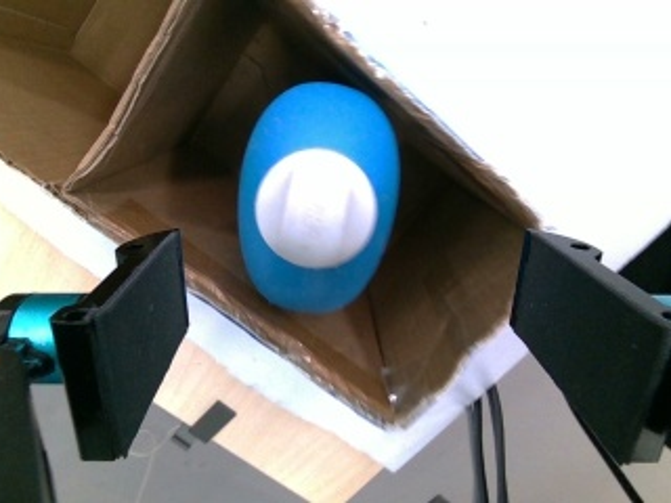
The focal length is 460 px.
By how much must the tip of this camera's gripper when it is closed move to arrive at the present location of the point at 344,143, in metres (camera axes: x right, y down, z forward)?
(-0.001, -0.037, 0.016)

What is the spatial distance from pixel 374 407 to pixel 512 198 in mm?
91

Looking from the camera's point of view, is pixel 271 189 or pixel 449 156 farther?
pixel 449 156

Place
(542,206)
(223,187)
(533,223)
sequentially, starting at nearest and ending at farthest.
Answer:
(533,223) < (223,187) < (542,206)

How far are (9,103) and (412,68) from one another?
8.82 inches

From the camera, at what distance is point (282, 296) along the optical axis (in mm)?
161

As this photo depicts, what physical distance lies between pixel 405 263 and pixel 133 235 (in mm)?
169

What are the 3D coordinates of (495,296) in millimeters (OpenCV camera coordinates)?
(60, 17, 176)

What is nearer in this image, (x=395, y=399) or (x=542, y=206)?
(x=395, y=399)

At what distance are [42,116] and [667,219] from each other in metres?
0.39

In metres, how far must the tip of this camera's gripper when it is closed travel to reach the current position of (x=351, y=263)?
0.04

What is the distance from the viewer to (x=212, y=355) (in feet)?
1.17

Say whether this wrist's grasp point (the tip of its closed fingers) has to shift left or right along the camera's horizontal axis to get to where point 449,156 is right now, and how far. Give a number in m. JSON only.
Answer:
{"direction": "right", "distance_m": 0.038}

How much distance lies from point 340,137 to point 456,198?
16.9 cm

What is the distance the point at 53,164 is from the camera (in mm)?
156

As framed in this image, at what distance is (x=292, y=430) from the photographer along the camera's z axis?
38.8 centimetres

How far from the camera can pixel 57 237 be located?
1.087ft

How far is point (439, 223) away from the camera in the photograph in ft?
0.91

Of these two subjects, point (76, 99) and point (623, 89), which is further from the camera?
point (623, 89)

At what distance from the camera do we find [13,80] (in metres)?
0.19

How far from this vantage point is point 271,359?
1.176ft

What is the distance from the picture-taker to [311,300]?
161 millimetres

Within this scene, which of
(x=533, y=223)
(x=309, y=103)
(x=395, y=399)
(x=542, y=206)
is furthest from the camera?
(x=542, y=206)

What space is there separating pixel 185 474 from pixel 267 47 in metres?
1.30

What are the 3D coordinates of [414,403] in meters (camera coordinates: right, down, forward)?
(0.029, 0.057, 0.173)

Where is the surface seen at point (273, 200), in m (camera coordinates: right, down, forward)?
(-0.016, -0.013, 0.114)

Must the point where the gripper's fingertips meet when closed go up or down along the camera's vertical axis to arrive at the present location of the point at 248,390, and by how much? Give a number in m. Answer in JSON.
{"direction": "down", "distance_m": 0.111}
